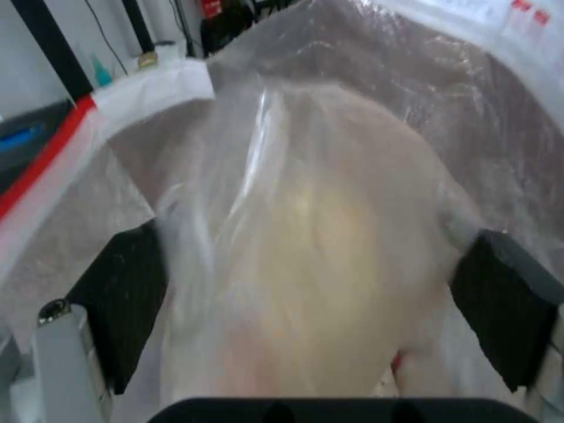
Input: Estimate how far from the lens the spot at pixel (x=97, y=214) is. Tell me briefly.
Output: 0.245 m, roughly.
Input: Estimate the camera's range to the spot at pixel (x=156, y=84). Tell me briefly.
Output: I'd say 0.244 m.
Input: If you measured straight from the spot at pixel (x=17, y=157) to the spot at pixel (x=156, y=84) with a ruler, what would you get? Tell me briefly.
Output: Best guess: 0.481 m.
Input: Find the distance between the spot at pixel (x=17, y=157) and the camera. Tell me briefly.
Output: The camera is 0.529 m from the spot at pixel (x=17, y=157).
Input: If I'm looking through this camera, how far away is the spot at pixel (x=90, y=126)? Tell me briefly.
Output: It's 0.228 m away.
Input: Looking at this photo, what's the depth of the spot at pixel (x=204, y=35)? Tell me briefly.
Output: 2.018 m from the camera.
Input: From the camera's point of view, which is nearer: the spot at pixel (x=177, y=32) or the spot at pixel (x=159, y=129)? Tell me briefly.
Output: The spot at pixel (x=159, y=129) is the nearer one.
